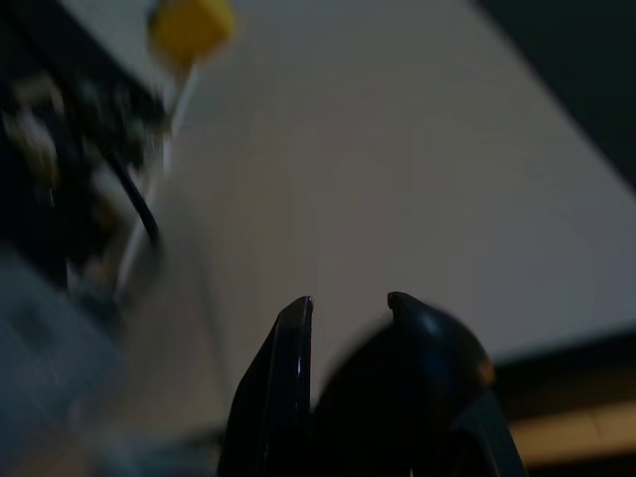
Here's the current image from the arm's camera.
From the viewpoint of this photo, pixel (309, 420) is 7.0 centimetres away.
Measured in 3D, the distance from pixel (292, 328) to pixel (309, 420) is 2.1 centimetres.
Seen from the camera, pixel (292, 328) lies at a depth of 8.6 centimetres.
